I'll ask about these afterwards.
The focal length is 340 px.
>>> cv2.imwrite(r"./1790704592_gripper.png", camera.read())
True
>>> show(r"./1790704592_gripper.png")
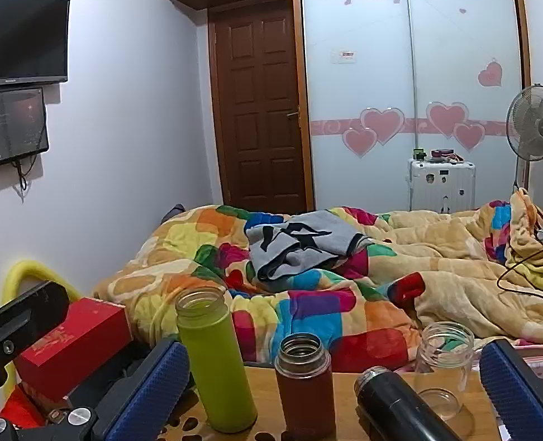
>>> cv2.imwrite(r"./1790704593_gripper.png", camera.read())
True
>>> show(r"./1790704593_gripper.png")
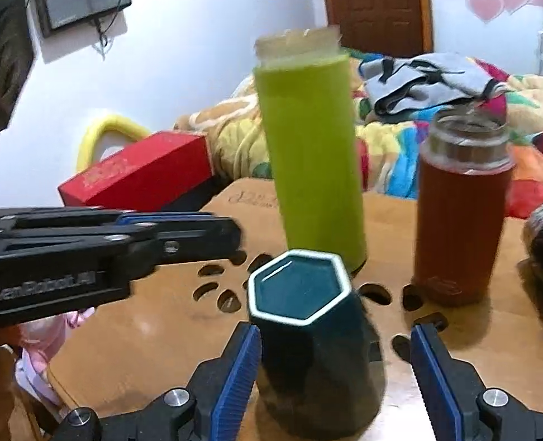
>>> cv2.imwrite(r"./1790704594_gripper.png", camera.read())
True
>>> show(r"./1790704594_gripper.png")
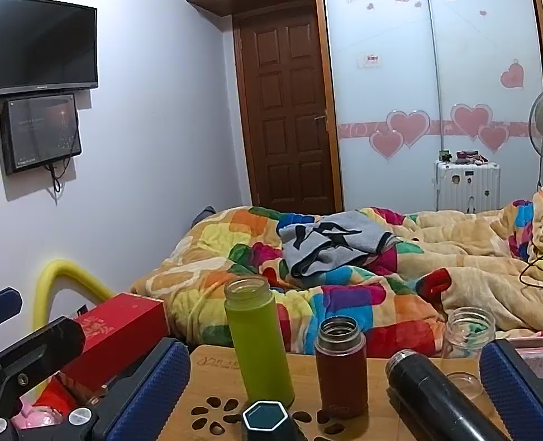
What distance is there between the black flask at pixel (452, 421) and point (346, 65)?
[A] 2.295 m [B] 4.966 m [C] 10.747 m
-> A
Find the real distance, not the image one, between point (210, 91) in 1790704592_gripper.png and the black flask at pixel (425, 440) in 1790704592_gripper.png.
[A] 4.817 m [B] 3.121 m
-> B
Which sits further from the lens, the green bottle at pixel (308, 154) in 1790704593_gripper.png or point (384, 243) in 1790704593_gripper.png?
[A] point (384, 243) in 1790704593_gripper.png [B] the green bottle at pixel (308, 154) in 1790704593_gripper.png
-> A
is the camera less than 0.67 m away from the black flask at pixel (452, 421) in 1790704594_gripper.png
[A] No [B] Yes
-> B
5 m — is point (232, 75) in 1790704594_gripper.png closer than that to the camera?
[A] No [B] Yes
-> B
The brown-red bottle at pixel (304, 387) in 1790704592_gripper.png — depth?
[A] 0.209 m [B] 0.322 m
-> B
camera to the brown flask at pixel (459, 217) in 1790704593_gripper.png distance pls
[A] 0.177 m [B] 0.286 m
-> A
